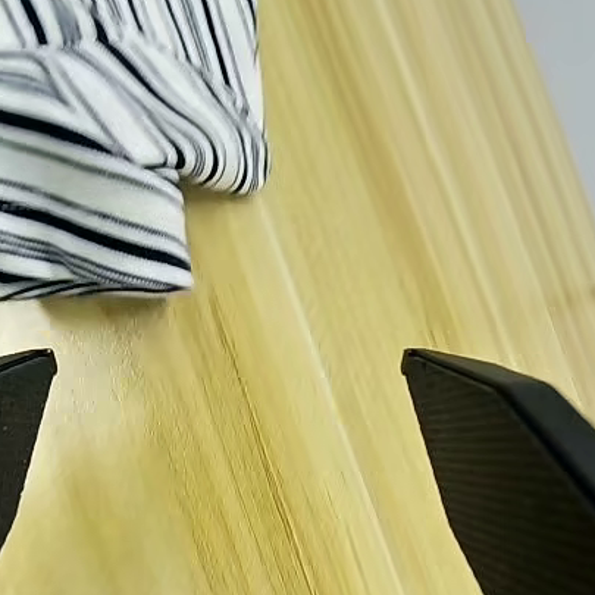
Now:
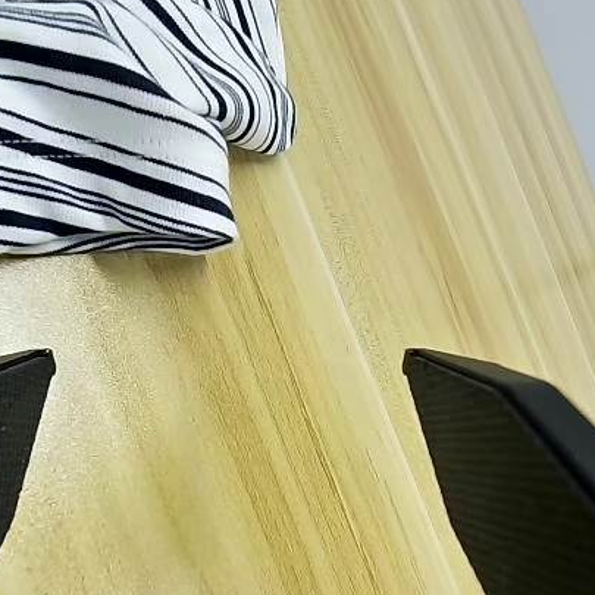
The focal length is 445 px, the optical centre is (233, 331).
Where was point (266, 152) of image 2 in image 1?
[236, 192]
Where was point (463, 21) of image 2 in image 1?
[462, 47]
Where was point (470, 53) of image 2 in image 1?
[467, 80]
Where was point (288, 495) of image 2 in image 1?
[239, 544]
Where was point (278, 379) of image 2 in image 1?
[236, 422]
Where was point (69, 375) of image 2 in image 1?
hidden
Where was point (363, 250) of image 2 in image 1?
[338, 285]
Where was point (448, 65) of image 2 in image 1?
[443, 93]
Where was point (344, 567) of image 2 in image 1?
out of view
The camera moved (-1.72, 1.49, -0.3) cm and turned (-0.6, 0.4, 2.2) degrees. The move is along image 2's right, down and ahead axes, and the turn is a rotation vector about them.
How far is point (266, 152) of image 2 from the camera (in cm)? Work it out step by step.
Match in image 1: (236, 192)
Lens distortion: small
Corrected for the turn = (236, 192) rotated by (0.6, -0.4, -2.2) degrees = (227, 187)
Parallax in x = 227 - 266 = -39 px
Pixels from centre = 227 - 233 = -6 px
Depth = (focal length * move right - pixels from centre * move ahead) / parallax = (445 * (-1.72) - (-6) * (-0.3)) / (-39) = (-765.4 - 1.8) / (-39) = -767.2 / (-39) = 19.7 cm
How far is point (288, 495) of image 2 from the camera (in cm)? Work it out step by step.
Match in image 1: (239, 544)
Lens distortion: small
Corrected for the turn = (239, 544) rotated by (0.6, -0.4, -2.2) degrees = (244, 538)
Parallax in x = 244 - 288 = -44 px
Pixels from centre = 244 - 233 = 11 px
Depth = (focal length * move right - pixels from centre * move ahead) / parallax = (445 * (-1.72) - 11 * (-0.3)) / (-44) = (-765.4 - (-3.3)) / (-44) = -762.1 / (-44) = 17.3 cm
